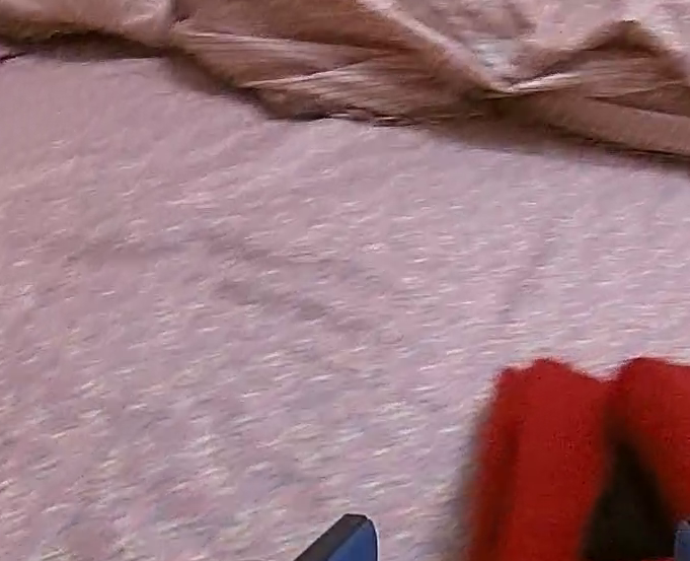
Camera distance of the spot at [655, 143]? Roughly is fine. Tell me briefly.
The spot at [655, 143] appears at a camera distance of 0.60 meters.
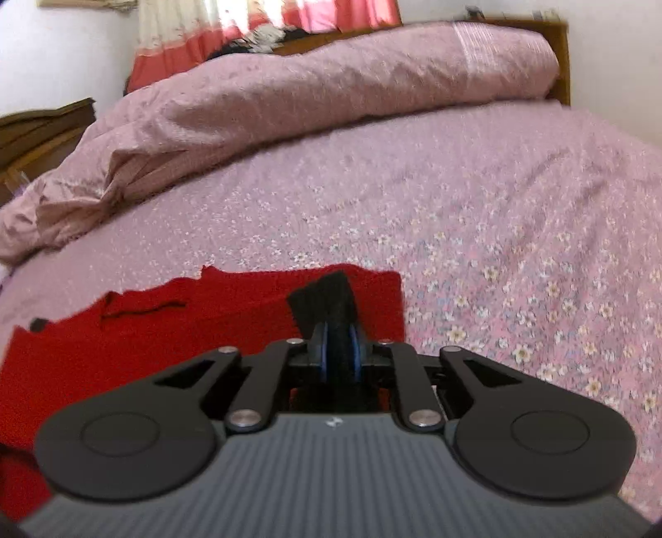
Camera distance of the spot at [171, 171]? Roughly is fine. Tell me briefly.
The spot at [171, 171] appears at a camera distance of 0.52 meters.
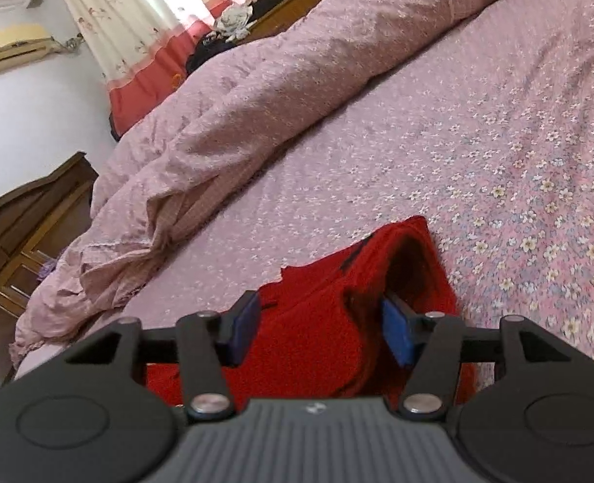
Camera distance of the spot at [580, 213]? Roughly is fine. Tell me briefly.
The spot at [580, 213] appears at a camera distance of 0.19 meters.
